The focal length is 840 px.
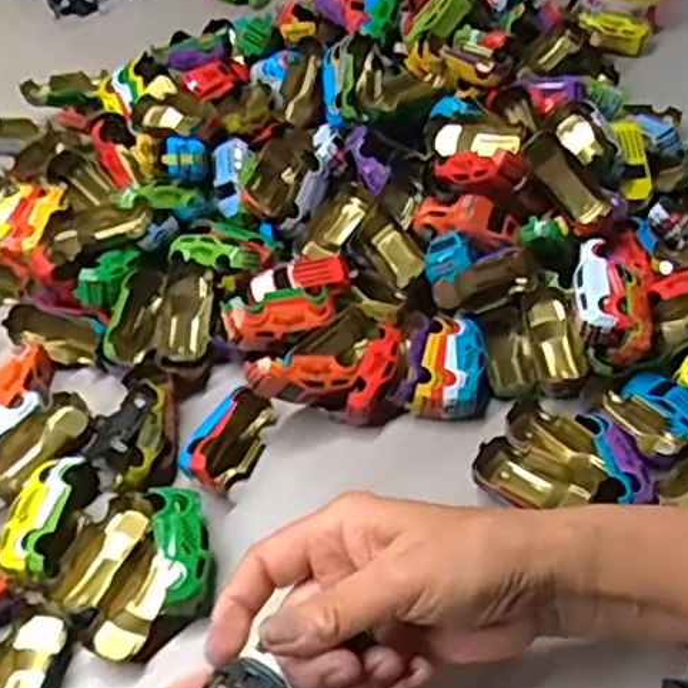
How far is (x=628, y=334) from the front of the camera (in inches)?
18.10

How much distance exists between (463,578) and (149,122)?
439 millimetres

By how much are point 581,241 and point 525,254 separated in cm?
4.3

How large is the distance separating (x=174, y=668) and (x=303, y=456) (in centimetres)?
13.1

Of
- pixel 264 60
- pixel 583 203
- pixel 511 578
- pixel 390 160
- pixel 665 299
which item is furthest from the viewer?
pixel 264 60

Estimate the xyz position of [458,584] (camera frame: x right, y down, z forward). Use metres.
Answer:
(0.044, 0.091, 0.316)

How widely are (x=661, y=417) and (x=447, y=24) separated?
0.356 metres

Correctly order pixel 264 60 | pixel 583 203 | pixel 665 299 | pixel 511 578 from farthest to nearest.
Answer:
pixel 264 60
pixel 583 203
pixel 665 299
pixel 511 578

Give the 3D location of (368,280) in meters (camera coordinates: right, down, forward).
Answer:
(0.017, -0.042, 0.557)

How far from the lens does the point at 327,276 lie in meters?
0.529

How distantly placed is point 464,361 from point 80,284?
0.764 feet

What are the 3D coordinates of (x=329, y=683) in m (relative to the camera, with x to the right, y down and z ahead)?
(-0.005, 0.129, 0.322)

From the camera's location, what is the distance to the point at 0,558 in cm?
41.9

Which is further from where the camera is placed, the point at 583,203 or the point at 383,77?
the point at 383,77

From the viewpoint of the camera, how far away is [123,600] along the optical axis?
0.422m

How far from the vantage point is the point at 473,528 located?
1.073ft

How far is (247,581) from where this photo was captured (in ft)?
1.154

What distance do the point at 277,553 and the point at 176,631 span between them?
0.305 feet

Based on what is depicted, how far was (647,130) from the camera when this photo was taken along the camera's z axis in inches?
23.09

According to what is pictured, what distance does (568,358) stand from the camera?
501 mm

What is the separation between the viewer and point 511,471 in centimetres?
44.9

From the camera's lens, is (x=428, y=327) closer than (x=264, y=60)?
Yes

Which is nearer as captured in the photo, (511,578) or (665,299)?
(511,578)
